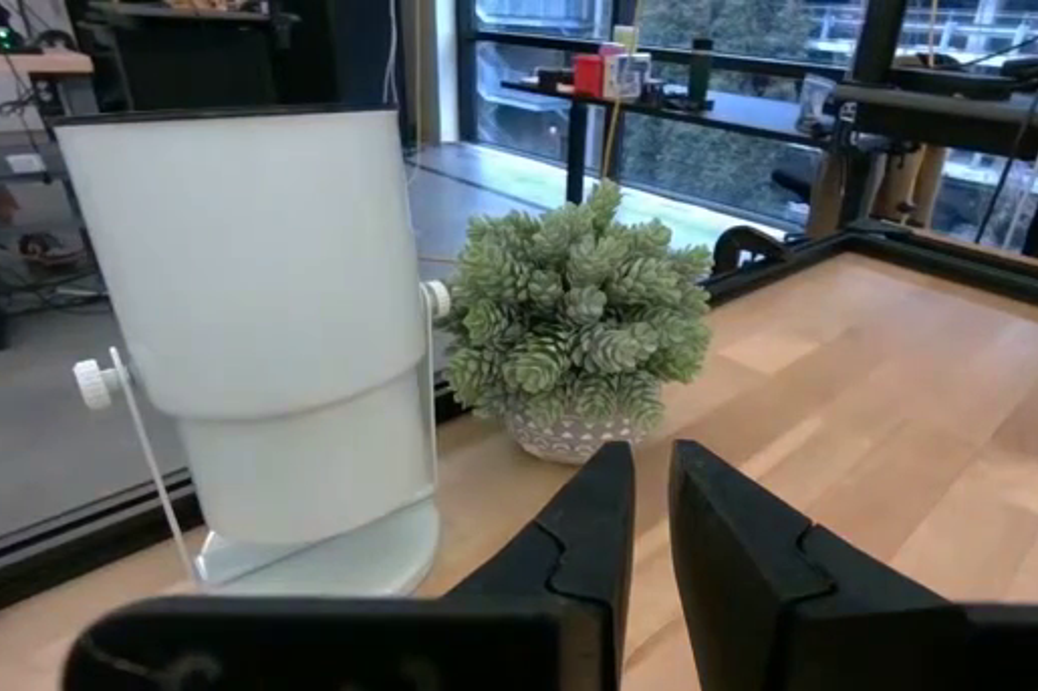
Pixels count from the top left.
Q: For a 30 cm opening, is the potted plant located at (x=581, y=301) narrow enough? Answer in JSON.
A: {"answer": true}
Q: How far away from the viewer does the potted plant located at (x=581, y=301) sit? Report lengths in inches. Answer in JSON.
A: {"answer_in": 11.6}
